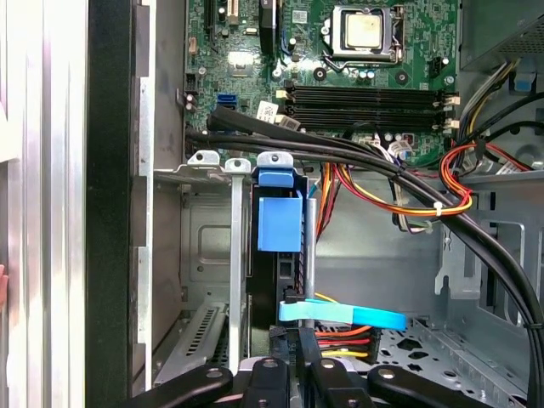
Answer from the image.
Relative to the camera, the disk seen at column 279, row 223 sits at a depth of 6.4 in.
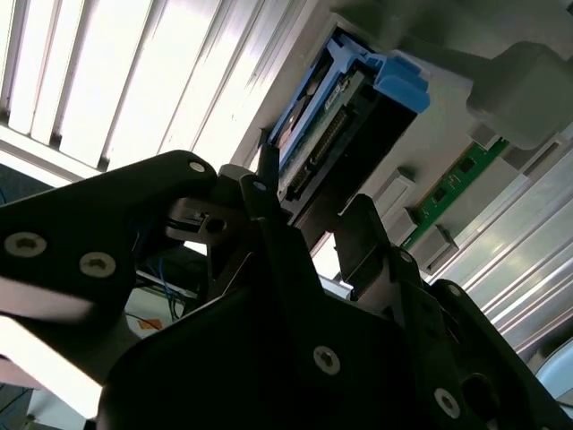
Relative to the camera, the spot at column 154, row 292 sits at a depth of 51.4 in.
